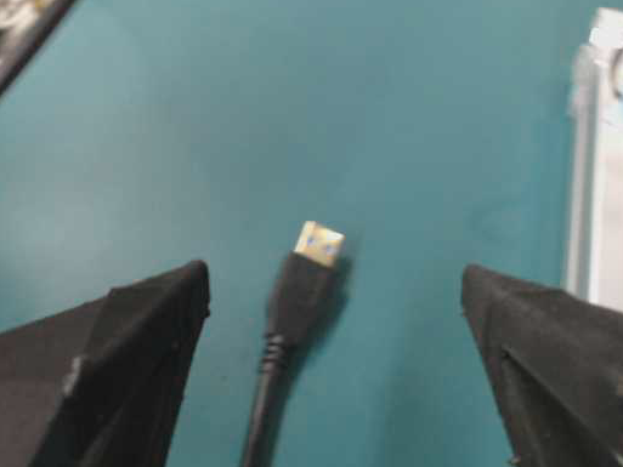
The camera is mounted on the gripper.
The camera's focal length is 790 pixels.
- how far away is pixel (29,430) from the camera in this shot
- 7 centimeters
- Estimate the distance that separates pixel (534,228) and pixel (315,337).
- 9 centimeters
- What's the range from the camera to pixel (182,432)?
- 22 centimeters
